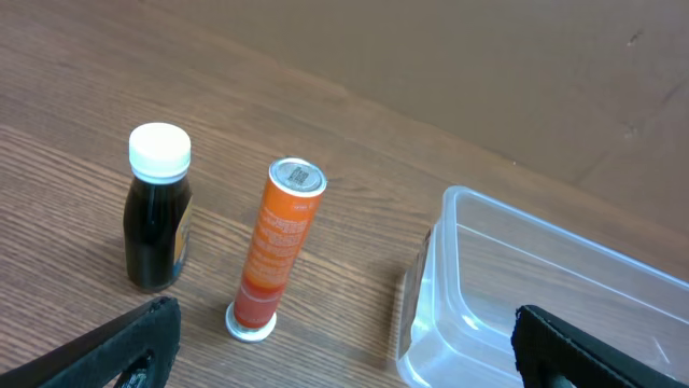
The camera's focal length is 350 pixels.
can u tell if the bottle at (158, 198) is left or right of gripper Left
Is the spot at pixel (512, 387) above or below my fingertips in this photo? Below
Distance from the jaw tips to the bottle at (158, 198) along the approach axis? 9.6cm
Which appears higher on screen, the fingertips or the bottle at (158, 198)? The bottle at (158, 198)
